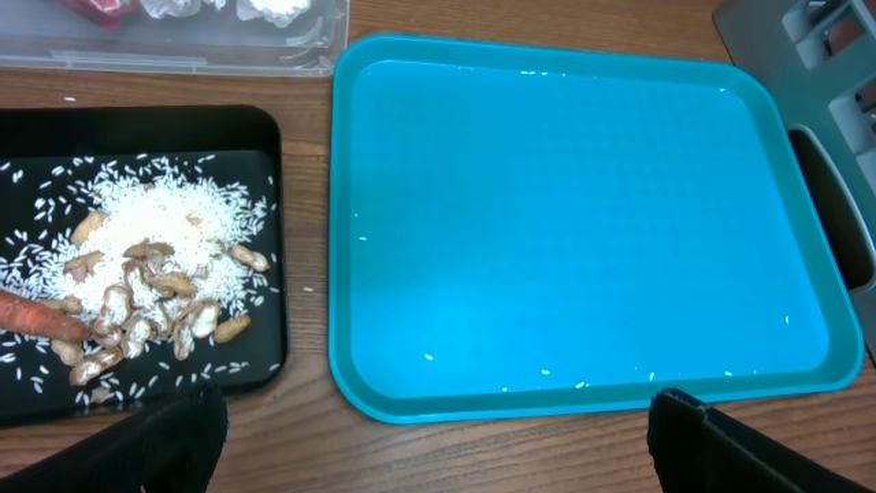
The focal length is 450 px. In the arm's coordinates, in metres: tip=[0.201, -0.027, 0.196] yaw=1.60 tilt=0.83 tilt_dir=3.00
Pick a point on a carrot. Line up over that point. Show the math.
Carrot: at (29, 319)
Spot straight below the gripper: (380, 409)
Gap right in the picture ≈ -0.197 m
Gap up in the picture ≈ 0.045 m
Picture right, in the arm's axes = (cos(yaw), sin(yaw)) = (cos(1.60), sin(1.60)) = (-0.029, 1.000)
Picture up, in the arm's axes = (-sin(yaw), cos(yaw)) = (-1.000, -0.029)
Move = gap right × picture right + gap up × picture up = -0.197 × (-0.029, 1.000) + 0.045 × (-1.000, -0.029) = (-0.039, -0.198) m
New position = tip + move = (0.201, -0.027) + (-0.039, -0.198) = (0.162, -0.225) m
Length of the move = √((-0.039)² + (-0.198)²) = 0.202 m
Lined up already (within 0.02 m)? 0.202 ≥ 0.02, so no
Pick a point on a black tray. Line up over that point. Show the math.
Black tray: at (186, 132)
Spot straight below the gripper: (380, 409)
Gap right in the picture ≈ -0.142 m
Gap up in the picture ≈ 0.177 m
Picture right, in the arm's axes = (cos(yaw), sin(yaw)) = (cos(1.60), sin(1.60)) = (-0.029, 1.000)
Picture up, in the arm's axes = (-sin(yaw), cos(yaw)) = (-1.000, -0.029)
Move = gap right × picture right + gap up × picture up = -0.142 × (-0.029, 1.000) + 0.177 × (-1.000, -0.029) = (-0.173, -0.147) m
New position = tip + move = (0.201, -0.027) + (-0.173, -0.147) = (0.028, -0.174) m
Length of the move = √((-0.173)² + (-0.147)²) = 0.227 m
Lined up already (within 0.02 m)? 0.227 ≥ 0.02, so no
